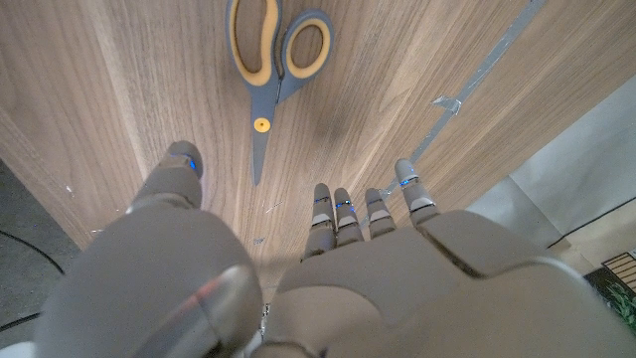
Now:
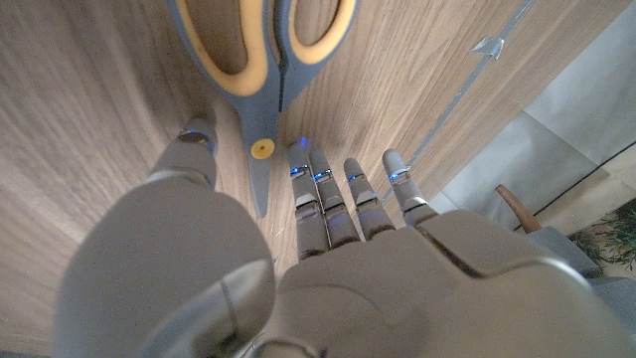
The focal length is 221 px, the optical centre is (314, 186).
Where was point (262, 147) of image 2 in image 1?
[262, 124]
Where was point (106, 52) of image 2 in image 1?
[190, 45]
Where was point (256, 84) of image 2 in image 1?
[263, 80]
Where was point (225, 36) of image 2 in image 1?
[251, 51]
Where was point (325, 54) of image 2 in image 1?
[309, 74]
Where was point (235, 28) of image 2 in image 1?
[257, 48]
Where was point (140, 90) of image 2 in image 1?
[200, 68]
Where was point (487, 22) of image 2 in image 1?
[442, 84]
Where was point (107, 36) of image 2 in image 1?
[193, 38]
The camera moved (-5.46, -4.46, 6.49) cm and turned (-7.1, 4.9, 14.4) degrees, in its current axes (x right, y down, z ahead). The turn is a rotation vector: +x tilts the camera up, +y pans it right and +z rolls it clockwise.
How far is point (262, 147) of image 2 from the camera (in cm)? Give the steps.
In image 1: (262, 124)
Lens distortion: small
With the camera's turn undone = (262, 124) rotated by (7.1, -4.9, -14.4) degrees = (221, 110)
Shift in x = 221 - 262 = -41 px
Pixels from centre = 221 - 314 = -93 px
Depth = (focal length * move right - pixels from centre * move ahead) / shift = (221 * (-5.46) - (-93) * 6.49) / (-41) = (-1206.66 - (-603.57)) / (-41) = -603.09 / (-41) = 14.7 cm
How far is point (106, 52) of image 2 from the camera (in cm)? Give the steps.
In image 1: (190, 45)
Lens distortion: small, but non-square pixels can throw off triangulation
Depth ≈ 9.1 cm
